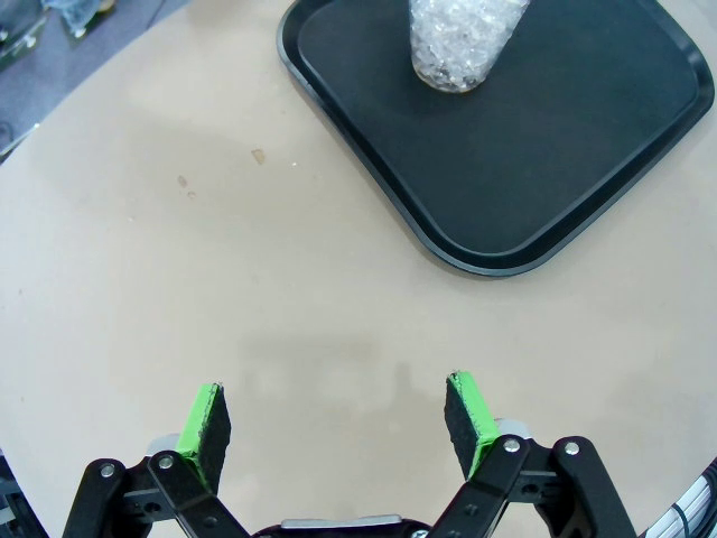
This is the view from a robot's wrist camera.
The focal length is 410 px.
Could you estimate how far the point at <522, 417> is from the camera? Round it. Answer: The point at <522, 417> sits about 23 centimeters away.
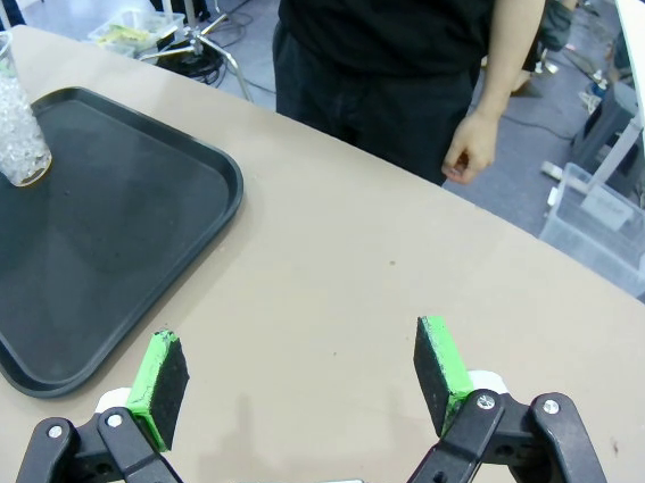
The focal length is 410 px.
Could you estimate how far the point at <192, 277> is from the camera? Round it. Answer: The point at <192, 277> sits about 30 centimeters away.
